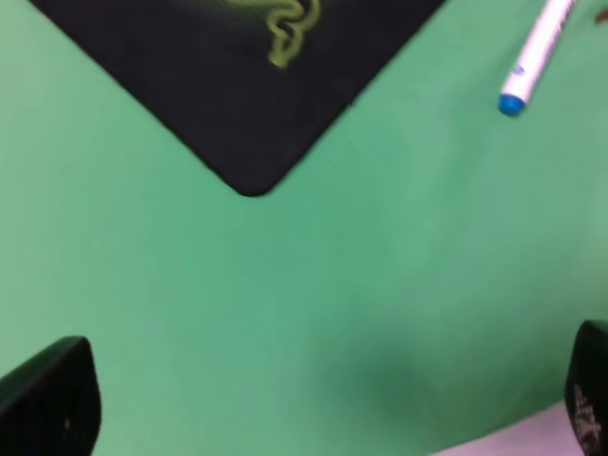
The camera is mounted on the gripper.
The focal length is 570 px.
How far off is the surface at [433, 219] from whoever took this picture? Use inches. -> Approximately 14.1 inches.
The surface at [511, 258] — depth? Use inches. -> Approximately 14.3 inches.
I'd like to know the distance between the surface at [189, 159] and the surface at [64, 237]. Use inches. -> Approximately 3.3 inches.
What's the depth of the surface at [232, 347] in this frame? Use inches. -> Approximately 13.5 inches.
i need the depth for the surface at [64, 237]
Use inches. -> Approximately 13.1 inches.
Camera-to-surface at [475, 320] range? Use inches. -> Approximately 14.2 inches.
